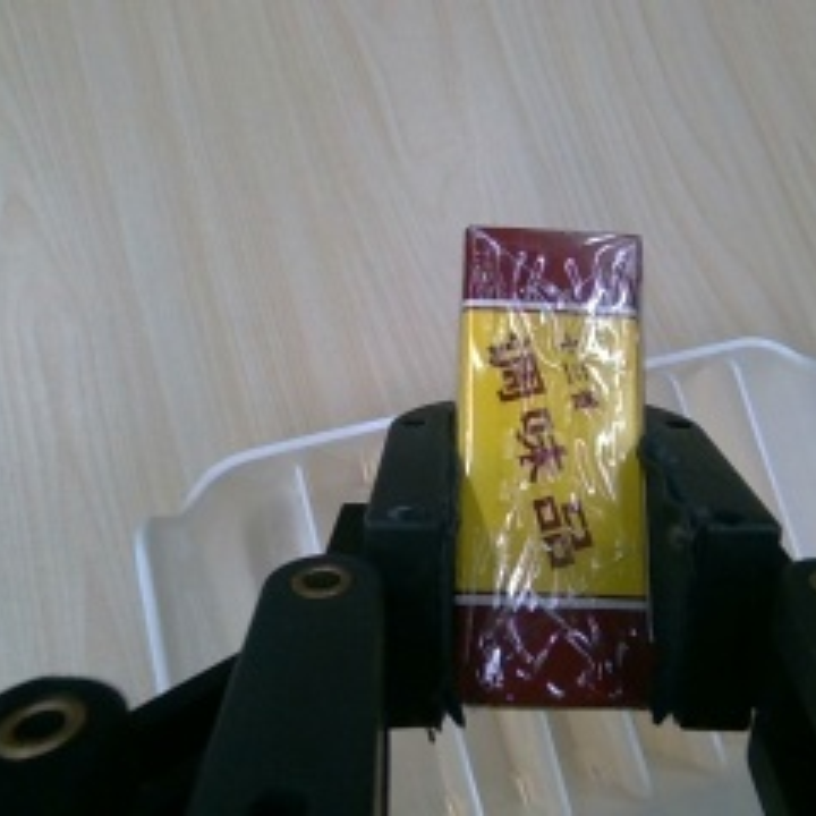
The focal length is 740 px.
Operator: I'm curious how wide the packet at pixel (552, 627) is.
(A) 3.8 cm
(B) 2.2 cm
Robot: (B)
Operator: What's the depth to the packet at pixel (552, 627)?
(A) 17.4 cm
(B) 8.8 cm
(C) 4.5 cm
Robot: (B)
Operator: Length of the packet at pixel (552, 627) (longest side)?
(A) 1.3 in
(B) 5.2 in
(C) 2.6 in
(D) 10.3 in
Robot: (C)
